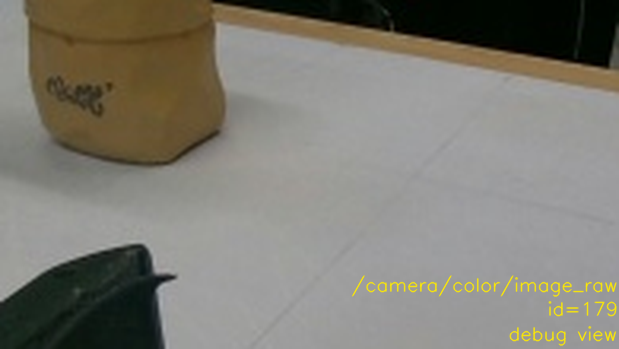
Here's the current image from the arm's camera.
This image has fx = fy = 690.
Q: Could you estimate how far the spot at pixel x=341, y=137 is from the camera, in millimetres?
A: 353 mm
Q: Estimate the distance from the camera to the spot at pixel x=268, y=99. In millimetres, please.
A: 401 mm
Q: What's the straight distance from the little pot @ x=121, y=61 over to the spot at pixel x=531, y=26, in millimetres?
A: 1580 mm
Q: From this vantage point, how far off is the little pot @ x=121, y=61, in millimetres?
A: 313 mm
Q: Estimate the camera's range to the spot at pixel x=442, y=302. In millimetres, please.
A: 232 mm
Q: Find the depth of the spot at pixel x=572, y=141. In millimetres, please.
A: 338 mm
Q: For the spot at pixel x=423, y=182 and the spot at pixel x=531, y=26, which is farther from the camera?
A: the spot at pixel x=531, y=26
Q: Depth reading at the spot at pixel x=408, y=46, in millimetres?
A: 537 mm
